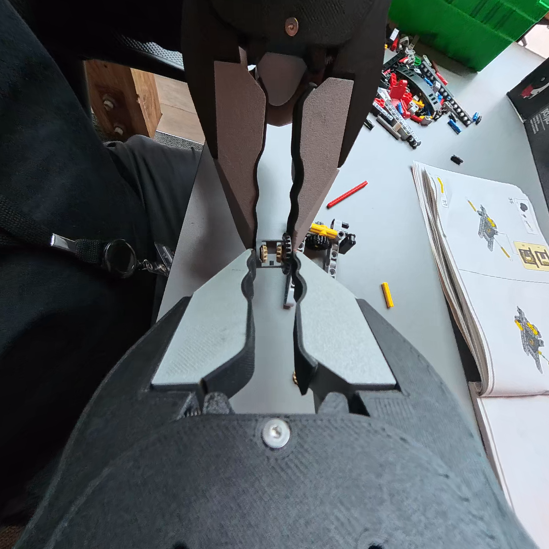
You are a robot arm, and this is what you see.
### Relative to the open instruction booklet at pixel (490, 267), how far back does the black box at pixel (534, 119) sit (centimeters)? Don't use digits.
Thirteen centimetres.

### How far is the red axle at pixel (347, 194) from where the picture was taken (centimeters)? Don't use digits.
Twenty-four centimetres.

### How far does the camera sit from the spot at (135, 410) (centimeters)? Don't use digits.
Six centimetres.

